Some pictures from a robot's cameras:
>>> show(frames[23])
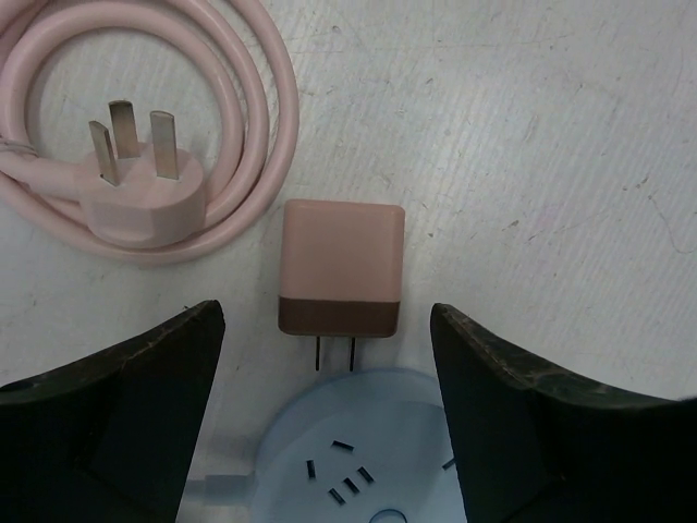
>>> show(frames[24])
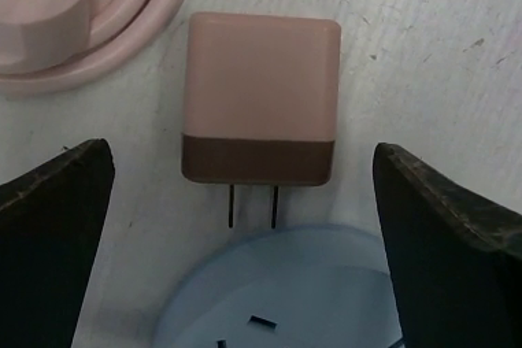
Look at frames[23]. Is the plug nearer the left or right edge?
left
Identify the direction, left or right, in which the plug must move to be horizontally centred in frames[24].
right
